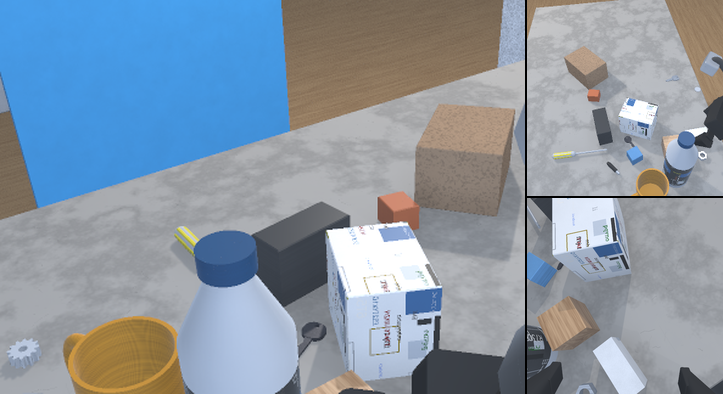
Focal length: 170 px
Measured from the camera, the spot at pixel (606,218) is 7 inches away.
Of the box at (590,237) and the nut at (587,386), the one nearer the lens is the box.
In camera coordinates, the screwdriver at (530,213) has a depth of 11 inches.
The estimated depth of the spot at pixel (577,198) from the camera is 7 inches.
